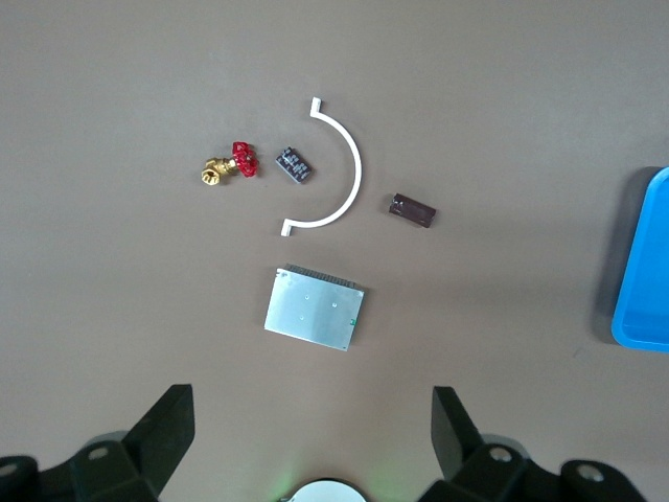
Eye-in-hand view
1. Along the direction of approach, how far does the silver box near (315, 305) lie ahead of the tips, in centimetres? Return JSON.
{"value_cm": 43.0}
